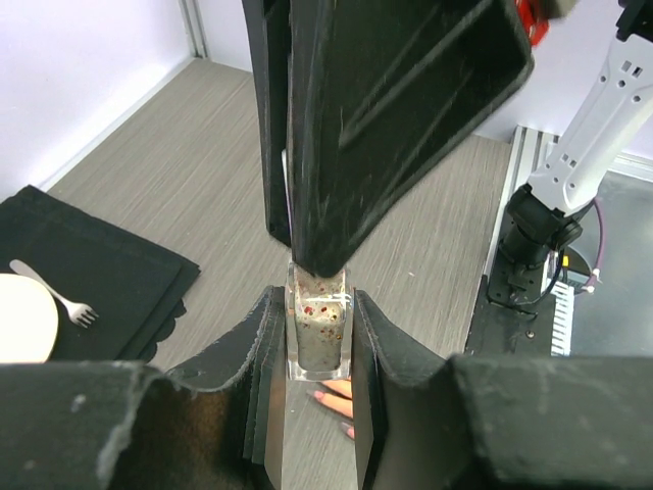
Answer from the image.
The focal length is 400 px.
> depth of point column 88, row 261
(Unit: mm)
approx. 573 mm
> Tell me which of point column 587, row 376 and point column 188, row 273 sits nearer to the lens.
point column 587, row 376
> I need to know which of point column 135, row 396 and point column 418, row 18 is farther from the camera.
point column 418, row 18
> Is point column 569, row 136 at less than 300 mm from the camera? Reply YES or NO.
NO
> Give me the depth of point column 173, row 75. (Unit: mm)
approx. 856 mm
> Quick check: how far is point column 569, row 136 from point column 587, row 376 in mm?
approx. 472 mm
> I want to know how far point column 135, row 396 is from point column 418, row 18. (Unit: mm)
approx. 97 mm
